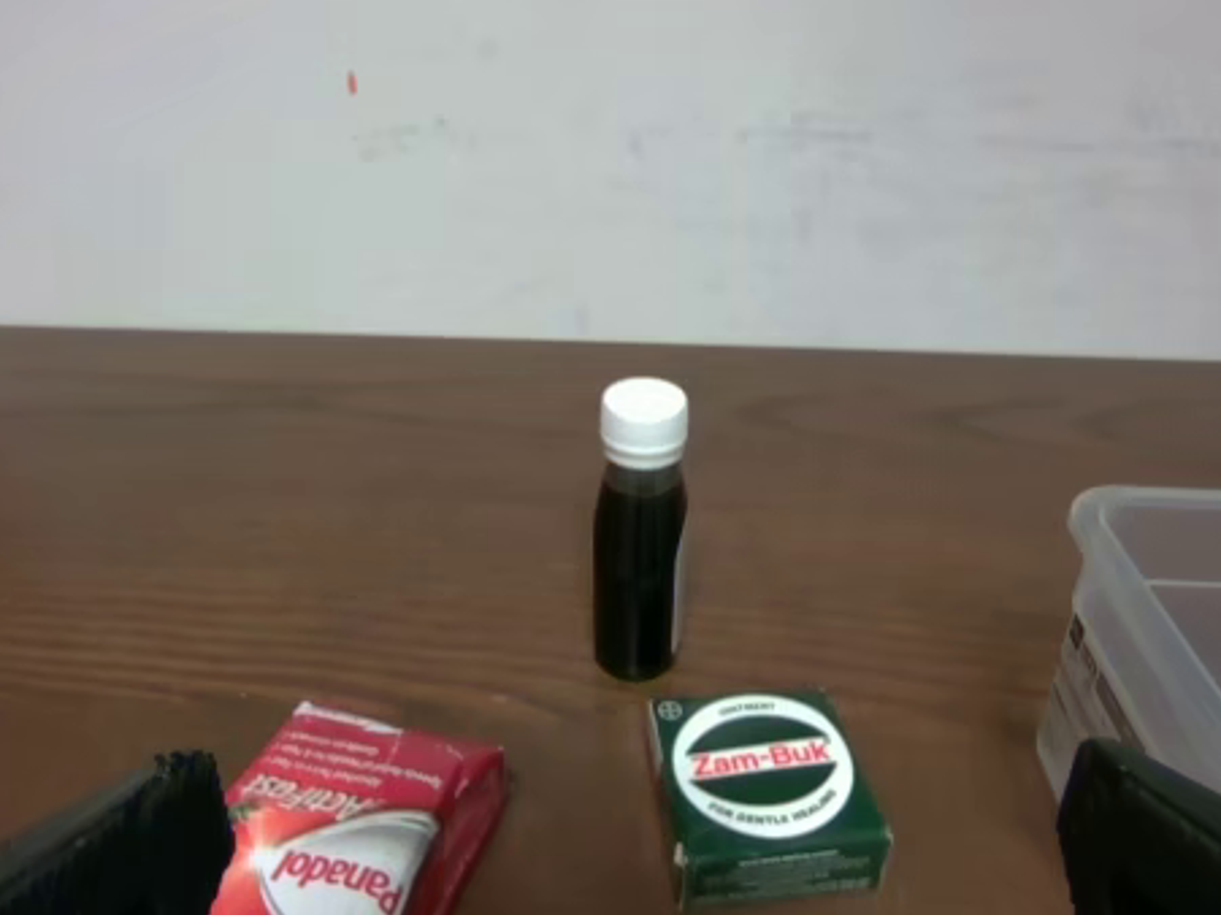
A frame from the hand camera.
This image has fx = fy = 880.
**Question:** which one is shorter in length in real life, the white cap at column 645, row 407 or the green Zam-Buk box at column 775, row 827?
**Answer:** the white cap

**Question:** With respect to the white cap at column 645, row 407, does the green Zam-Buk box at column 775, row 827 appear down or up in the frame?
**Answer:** down

